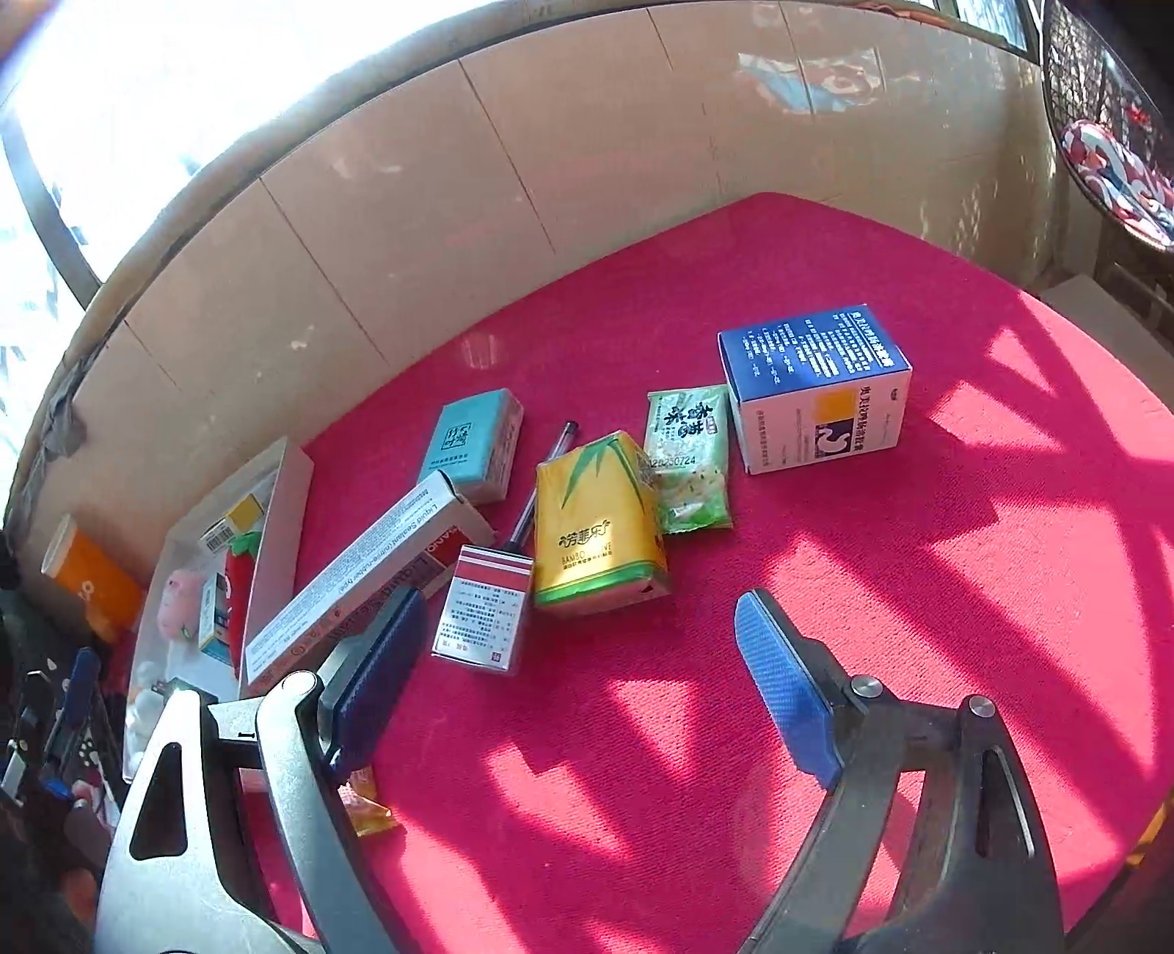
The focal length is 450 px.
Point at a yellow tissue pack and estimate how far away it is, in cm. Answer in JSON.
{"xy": [596, 531], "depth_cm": 18.1}
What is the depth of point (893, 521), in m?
0.163
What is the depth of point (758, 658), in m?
0.096
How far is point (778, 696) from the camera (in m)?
0.084
